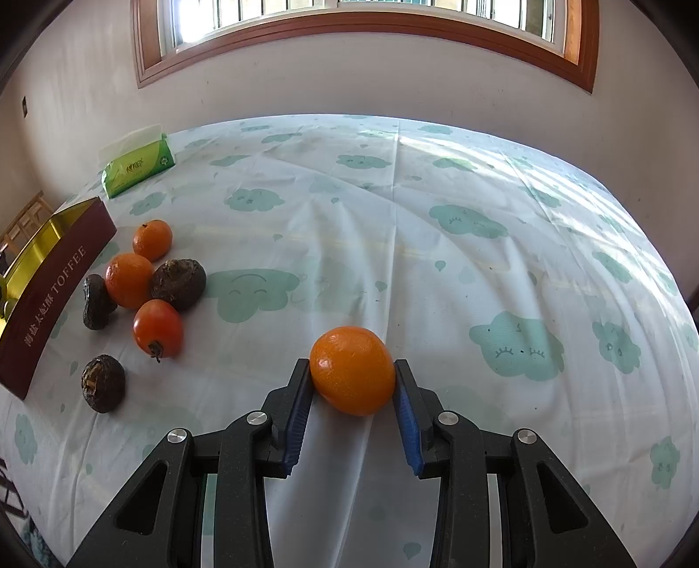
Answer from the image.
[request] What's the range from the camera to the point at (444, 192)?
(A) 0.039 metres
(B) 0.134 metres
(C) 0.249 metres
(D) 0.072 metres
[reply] C
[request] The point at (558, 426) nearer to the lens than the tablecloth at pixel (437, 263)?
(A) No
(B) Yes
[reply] B
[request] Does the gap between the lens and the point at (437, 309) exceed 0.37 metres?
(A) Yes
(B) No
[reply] B
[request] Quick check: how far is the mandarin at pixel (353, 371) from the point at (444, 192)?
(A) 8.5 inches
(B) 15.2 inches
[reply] A
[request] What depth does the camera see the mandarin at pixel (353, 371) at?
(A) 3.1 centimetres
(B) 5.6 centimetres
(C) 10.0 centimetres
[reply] C
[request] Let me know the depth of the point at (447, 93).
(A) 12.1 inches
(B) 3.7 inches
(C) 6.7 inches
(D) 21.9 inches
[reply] D
